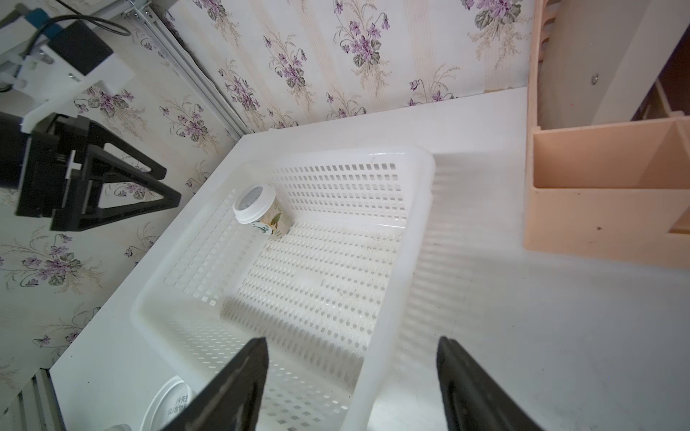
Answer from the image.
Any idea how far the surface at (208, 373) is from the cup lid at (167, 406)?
about 10 centimeters
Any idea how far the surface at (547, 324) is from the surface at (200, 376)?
about 30 centimeters
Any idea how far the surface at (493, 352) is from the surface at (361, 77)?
about 53 centimeters
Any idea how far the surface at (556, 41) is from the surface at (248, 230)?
about 52 centimeters
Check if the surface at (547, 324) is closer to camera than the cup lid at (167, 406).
yes
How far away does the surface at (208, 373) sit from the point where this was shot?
about 20 centimeters
